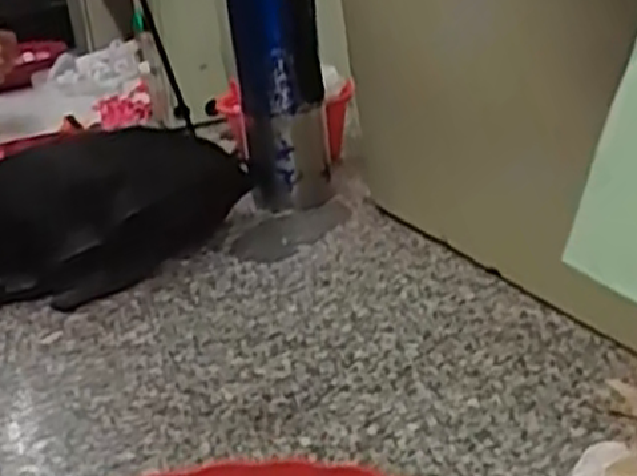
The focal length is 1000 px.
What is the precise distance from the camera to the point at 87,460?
584 mm

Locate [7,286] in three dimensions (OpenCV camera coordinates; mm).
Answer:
(-270, 42, 853)

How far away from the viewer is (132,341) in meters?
0.725

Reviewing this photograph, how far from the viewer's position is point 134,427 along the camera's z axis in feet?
1.994

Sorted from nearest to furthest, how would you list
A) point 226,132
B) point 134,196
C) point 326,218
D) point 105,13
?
1. point 134,196
2. point 326,218
3. point 226,132
4. point 105,13

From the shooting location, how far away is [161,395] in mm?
643

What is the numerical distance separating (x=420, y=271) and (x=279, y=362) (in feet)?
0.534

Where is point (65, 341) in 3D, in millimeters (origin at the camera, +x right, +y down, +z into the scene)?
(-191, 78, 745)

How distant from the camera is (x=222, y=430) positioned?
598 millimetres

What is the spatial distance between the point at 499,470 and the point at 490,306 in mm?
197

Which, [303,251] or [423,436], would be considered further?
[303,251]

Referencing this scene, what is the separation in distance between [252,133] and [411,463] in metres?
0.484

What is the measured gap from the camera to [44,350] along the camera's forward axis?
0.728m

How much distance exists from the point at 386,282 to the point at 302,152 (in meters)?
0.213

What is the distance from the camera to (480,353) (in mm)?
649

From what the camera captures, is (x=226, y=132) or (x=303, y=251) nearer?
(x=303, y=251)

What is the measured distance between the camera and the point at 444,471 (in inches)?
20.81

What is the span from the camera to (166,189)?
2.768 feet

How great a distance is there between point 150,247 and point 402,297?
241 millimetres

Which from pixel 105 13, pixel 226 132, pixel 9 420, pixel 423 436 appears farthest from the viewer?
pixel 105 13

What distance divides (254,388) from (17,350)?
0.207m

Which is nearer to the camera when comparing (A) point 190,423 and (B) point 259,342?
(A) point 190,423

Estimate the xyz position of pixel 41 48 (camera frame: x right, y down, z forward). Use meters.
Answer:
(-0.481, -0.330, 1.712)
